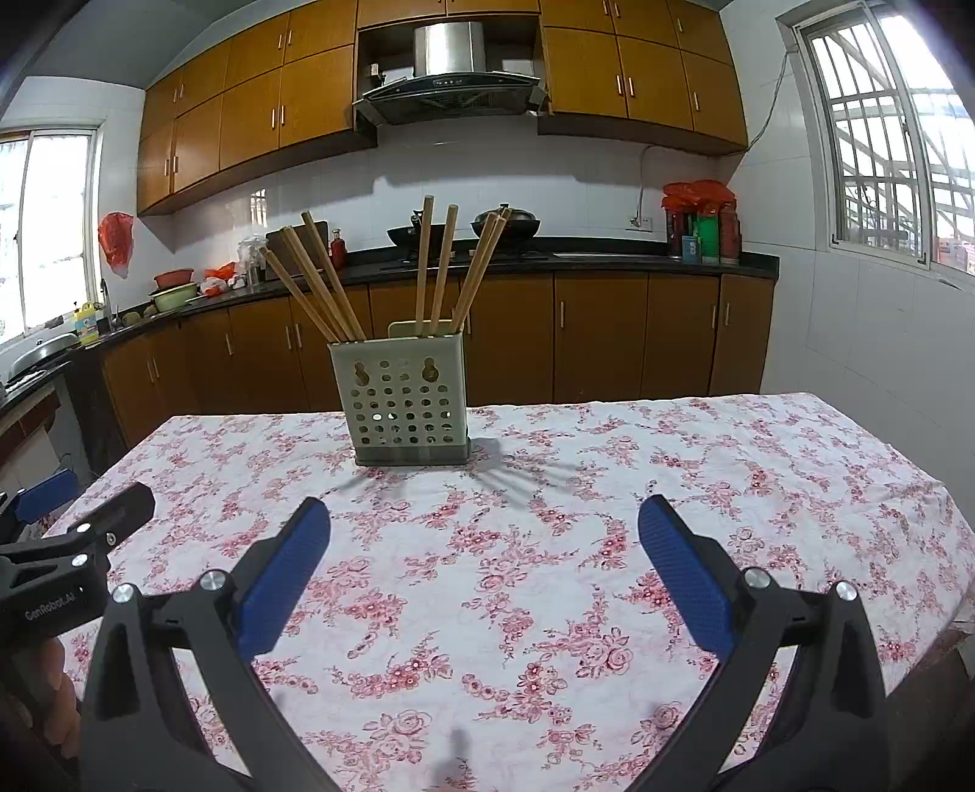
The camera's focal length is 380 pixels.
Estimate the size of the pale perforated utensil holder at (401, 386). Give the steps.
Real size ≈ 15.7 cm
Opposite edges: (394, 322), (403, 465)
Size in the image = √((403 − 394)² + (465 − 322)²) = 143 px
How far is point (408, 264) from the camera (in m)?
1.606
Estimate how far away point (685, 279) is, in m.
1.428
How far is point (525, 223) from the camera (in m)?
1.546
